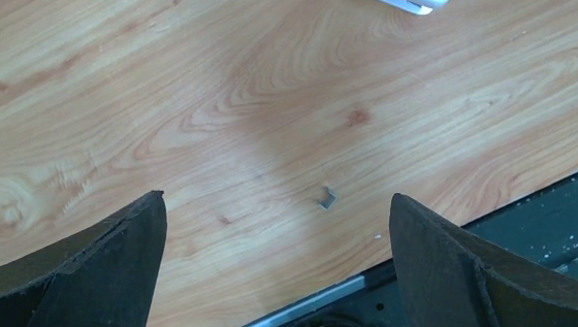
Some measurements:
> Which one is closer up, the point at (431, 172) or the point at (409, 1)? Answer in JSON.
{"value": "point at (409, 1)"}
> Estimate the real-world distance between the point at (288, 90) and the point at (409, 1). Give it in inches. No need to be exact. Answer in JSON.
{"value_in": 4}
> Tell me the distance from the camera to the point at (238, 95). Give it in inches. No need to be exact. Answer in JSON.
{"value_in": 13}
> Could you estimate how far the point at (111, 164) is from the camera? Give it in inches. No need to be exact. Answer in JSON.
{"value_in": 13}
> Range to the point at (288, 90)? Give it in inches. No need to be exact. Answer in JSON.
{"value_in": 13}
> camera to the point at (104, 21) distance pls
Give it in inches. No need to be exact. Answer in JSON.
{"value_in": 13}
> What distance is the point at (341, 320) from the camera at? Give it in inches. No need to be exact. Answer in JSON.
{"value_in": 14}
